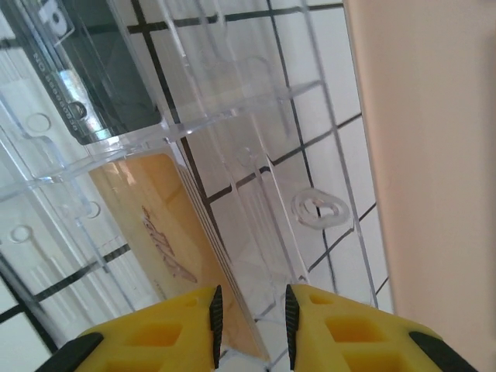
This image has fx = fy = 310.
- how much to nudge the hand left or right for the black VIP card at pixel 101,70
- left: 44 mm
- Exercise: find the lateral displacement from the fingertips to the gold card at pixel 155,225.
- left: 35 mm
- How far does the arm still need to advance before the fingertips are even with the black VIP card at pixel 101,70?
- 25 mm
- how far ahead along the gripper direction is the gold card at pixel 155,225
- 24 mm
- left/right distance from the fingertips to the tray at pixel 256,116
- right: 3 mm
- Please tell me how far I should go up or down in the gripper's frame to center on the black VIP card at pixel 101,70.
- up: 64 mm
